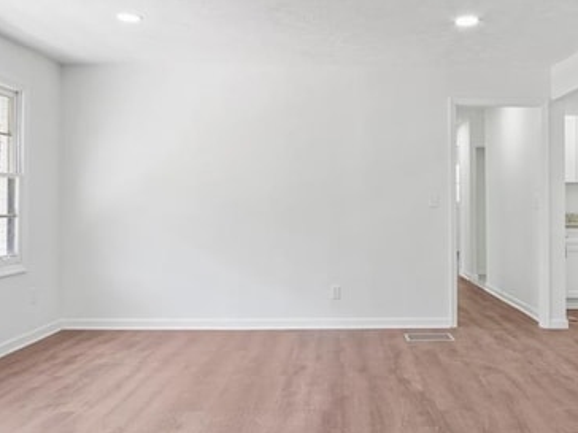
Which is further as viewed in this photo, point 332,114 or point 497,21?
point 332,114

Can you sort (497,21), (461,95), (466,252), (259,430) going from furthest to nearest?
1. (466,252)
2. (461,95)
3. (497,21)
4. (259,430)

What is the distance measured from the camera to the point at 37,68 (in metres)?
4.60

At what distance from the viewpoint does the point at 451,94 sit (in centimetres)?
455

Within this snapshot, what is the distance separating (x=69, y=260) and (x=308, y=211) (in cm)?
230

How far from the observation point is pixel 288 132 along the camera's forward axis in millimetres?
4715

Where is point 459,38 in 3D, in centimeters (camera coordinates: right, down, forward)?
(135, -140, 370)

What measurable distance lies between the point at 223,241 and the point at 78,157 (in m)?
1.58

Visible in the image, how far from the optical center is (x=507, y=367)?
3433mm

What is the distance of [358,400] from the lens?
9.73 ft

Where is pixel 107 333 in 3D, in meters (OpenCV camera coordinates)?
(-1.62, 1.06, 4.75)

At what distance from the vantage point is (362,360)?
3.71 meters

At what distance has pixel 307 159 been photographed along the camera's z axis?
15.4 ft

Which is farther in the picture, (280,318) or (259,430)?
(280,318)

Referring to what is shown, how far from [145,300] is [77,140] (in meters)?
1.65

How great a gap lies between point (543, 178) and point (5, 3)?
4.59 metres

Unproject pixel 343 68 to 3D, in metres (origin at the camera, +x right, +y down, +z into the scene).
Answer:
(0.54, -1.41, 4.62)

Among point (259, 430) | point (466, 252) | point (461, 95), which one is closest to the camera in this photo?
point (259, 430)

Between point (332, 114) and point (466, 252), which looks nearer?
point (332, 114)

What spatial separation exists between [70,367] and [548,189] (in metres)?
4.36

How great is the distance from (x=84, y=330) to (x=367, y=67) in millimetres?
3607

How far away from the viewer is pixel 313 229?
4711mm

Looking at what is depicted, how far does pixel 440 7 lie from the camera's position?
3.10m
